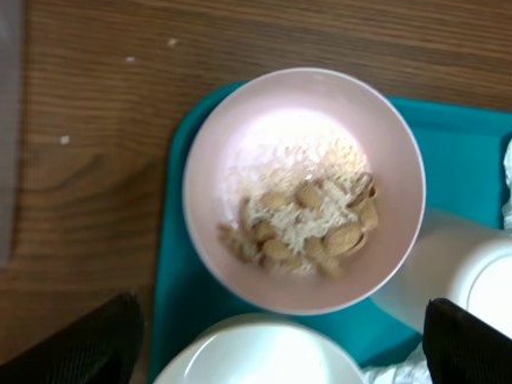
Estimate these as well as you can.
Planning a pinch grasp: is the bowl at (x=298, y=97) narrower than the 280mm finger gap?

yep

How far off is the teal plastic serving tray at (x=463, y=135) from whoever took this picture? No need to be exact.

Roughly 245mm.

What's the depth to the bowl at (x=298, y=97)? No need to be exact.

The depth is 197mm.

